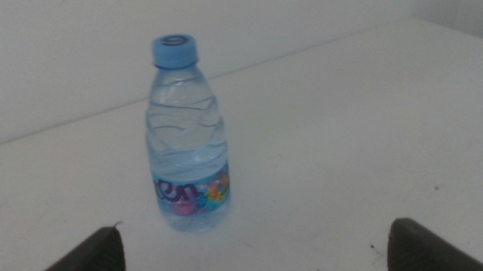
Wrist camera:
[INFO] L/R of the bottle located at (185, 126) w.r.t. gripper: left
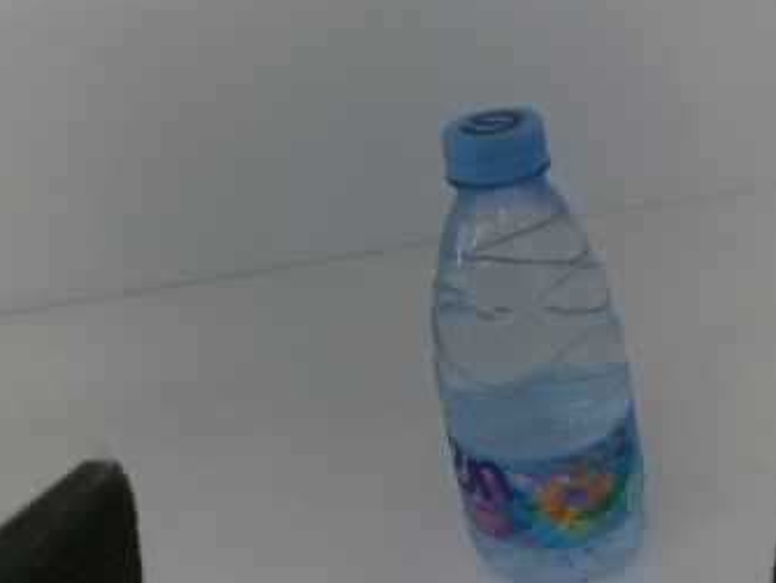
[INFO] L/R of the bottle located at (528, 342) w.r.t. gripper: right
